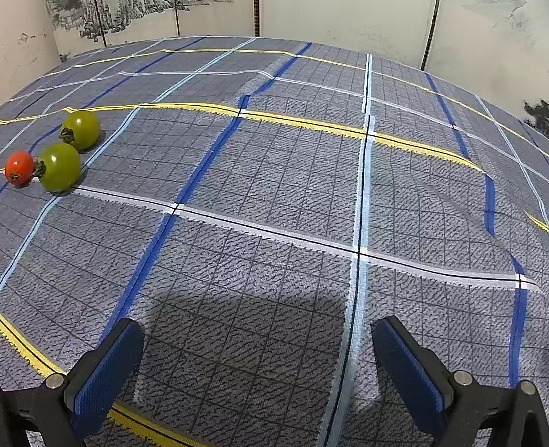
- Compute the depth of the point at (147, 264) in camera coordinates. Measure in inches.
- 5 in
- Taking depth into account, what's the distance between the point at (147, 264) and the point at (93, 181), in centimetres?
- 9 cm
